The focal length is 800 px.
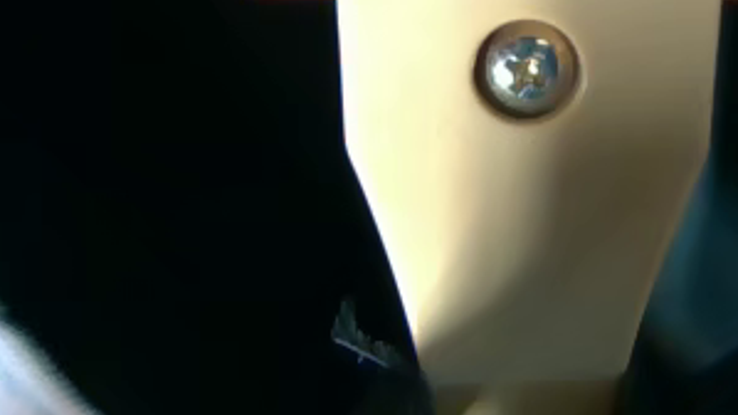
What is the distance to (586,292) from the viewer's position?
0.07 m

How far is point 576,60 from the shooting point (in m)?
0.07

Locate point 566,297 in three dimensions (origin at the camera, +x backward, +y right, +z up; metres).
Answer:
(-0.075, 0.019, -0.008)

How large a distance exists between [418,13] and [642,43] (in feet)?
0.06

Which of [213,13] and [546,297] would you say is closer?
[546,297]

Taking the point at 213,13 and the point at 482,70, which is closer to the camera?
the point at 482,70

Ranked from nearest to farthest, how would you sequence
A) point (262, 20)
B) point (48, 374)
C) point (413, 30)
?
point (413, 30)
point (48, 374)
point (262, 20)

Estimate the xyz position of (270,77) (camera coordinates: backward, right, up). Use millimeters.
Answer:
(-171, -20, 27)

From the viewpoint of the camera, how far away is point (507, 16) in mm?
64

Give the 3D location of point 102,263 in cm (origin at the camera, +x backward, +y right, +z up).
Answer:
(-13.3, -4.0, -0.8)

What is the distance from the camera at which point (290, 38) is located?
0.545ft

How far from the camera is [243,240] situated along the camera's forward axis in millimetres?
156

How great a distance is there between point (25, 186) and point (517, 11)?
0.303 feet

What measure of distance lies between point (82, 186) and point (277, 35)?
0.05 meters

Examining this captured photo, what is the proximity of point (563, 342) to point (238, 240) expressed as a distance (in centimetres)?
8.8

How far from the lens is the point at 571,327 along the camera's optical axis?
7.6 cm

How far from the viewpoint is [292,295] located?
0.515 ft

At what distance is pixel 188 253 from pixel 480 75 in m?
0.09

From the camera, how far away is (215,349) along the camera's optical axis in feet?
0.46

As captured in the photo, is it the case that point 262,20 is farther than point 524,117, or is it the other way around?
point 262,20

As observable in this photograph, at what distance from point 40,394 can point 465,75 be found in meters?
0.21

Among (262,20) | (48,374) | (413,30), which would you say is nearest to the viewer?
(413,30)

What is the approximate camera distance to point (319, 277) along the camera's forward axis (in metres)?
0.16
